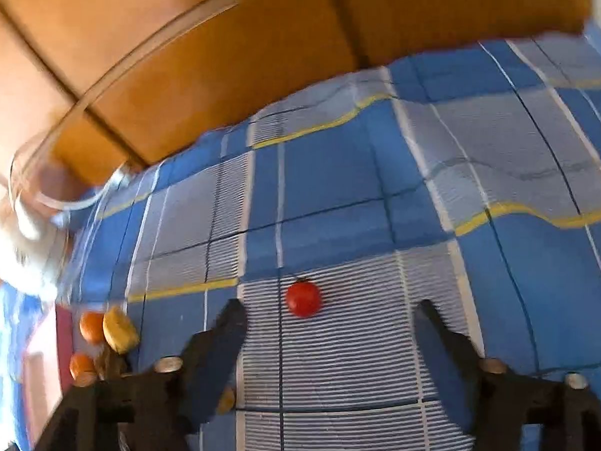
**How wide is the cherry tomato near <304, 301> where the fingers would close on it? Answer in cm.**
It's about 2.5 cm across.

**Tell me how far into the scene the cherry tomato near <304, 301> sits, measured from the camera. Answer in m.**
Its depth is about 0.207 m.

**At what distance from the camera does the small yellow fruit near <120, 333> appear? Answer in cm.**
About 24.3 cm.

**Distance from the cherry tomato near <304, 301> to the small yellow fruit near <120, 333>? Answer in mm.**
The distance is about 205 mm.

